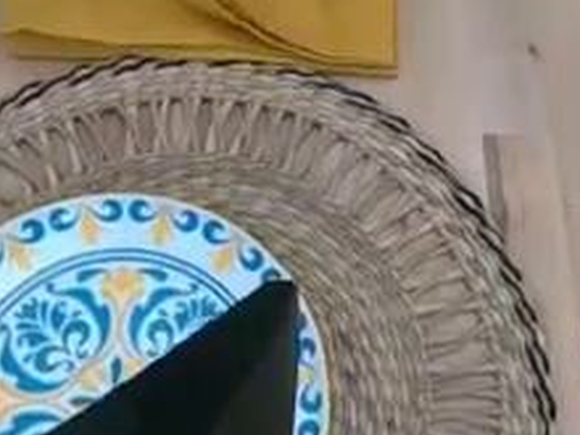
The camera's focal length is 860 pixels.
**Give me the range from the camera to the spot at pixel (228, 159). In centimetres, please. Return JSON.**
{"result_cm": 47.7}

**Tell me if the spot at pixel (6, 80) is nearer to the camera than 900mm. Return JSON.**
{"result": true}

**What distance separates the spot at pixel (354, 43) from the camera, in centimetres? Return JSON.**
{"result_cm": 50.3}

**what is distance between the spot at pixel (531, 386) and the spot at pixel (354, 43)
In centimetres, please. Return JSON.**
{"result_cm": 21.9}

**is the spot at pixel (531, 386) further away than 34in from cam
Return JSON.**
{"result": false}

